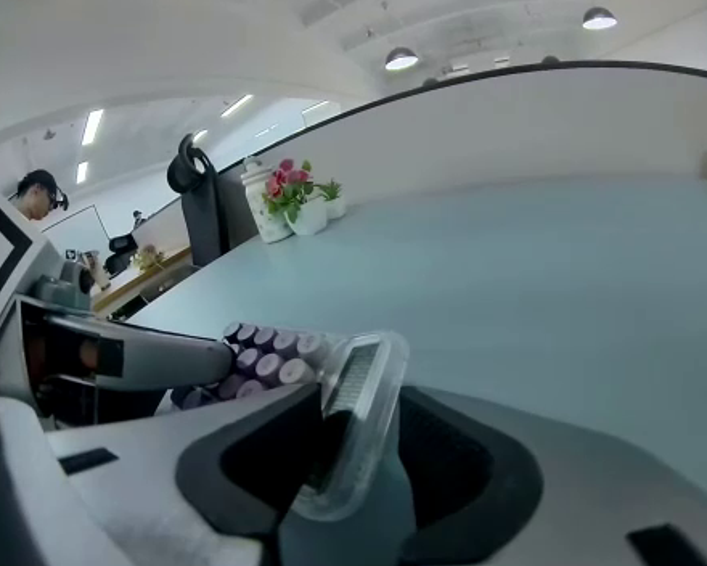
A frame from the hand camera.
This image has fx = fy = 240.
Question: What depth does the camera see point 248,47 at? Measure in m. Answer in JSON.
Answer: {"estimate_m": 2.167}

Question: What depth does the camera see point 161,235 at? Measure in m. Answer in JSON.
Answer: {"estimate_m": 1.279}

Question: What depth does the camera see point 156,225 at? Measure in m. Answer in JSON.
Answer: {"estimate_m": 1.260}

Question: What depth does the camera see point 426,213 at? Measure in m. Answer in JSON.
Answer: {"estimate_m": 0.419}

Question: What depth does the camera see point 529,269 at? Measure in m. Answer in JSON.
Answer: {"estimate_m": 0.201}

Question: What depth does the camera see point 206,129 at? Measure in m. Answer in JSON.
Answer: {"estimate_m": 4.685}

